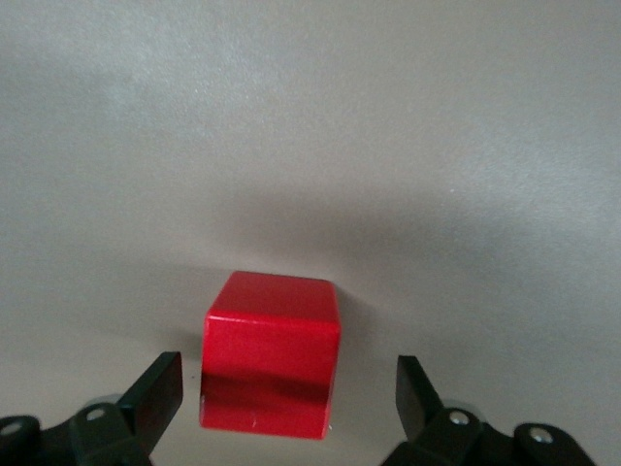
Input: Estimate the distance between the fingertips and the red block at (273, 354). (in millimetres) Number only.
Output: 41
